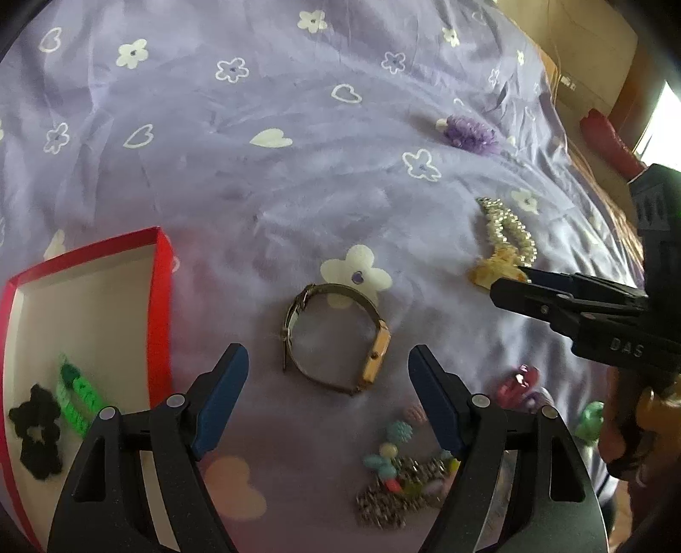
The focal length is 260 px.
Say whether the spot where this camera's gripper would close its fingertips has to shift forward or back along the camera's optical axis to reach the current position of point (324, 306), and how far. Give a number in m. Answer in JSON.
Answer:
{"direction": "forward", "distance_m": 0.023}

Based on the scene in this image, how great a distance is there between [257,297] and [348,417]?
86mm

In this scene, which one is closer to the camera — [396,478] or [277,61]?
[396,478]

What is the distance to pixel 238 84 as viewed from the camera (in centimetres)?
23.7

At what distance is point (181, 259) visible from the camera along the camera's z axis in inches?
6.33

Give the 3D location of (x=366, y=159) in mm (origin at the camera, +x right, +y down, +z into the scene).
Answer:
(33, -106, 213)

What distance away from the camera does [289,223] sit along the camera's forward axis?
17.5 cm

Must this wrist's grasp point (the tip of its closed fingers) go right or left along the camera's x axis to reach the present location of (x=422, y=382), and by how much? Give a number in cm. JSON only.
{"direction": "right", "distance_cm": 3.8}

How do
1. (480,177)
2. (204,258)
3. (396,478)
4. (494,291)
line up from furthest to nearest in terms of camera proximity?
(480,177) > (204,258) > (494,291) > (396,478)

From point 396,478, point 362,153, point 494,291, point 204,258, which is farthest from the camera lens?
point 362,153

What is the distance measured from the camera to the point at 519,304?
125 mm

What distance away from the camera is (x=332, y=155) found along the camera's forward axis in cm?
20.9

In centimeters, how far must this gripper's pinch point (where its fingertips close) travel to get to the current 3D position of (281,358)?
2.7

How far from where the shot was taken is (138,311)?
0.14 metres

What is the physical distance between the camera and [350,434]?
120 mm

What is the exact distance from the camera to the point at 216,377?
84 mm

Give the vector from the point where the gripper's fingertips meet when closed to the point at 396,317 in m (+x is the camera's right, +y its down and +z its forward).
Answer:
(0.040, -0.012, 0.022)

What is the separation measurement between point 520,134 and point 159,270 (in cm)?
65.0

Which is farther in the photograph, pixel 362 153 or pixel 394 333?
pixel 362 153

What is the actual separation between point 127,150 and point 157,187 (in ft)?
0.26

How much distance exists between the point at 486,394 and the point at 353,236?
138 mm

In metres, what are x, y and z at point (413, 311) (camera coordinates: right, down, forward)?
(0.052, 0.019, 0.154)

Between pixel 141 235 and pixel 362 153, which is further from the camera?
pixel 362 153

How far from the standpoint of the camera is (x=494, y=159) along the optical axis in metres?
0.27

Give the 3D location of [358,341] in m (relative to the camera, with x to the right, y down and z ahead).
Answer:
(0.017, 0.035, 0.146)

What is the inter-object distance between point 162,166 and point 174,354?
162mm

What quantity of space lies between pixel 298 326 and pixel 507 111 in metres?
0.59
